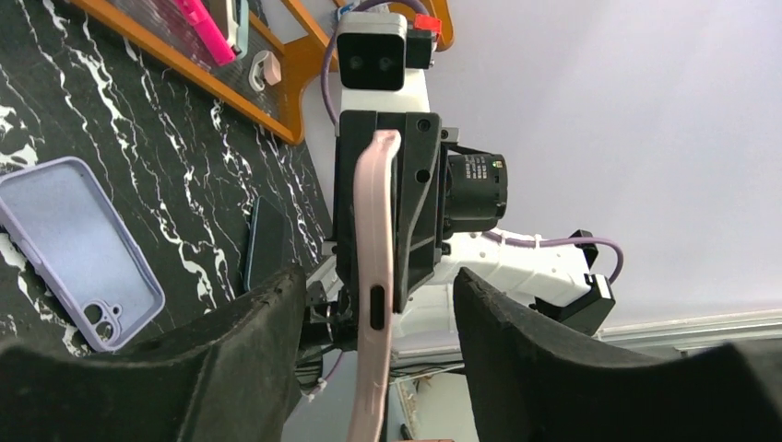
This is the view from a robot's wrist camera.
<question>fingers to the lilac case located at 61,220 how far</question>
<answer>0.294m away.</answer>
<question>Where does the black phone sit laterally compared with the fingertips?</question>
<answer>Estimate: 0.160m to the left.</answer>
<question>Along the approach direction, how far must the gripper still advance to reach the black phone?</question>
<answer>Estimated 0.277m.</answer>
